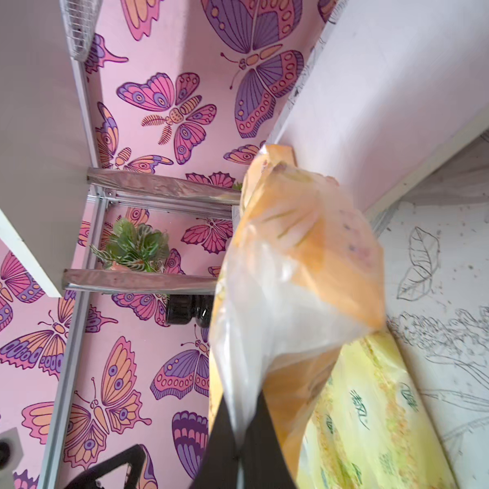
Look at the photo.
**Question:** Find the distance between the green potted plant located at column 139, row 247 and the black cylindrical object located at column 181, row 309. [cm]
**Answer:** 16.5 centimeters

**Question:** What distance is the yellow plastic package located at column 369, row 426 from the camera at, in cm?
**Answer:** 23.9 centimeters

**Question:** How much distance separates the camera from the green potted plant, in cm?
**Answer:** 63.2 centimeters

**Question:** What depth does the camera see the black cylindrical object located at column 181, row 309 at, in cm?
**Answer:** 65.1 centimeters

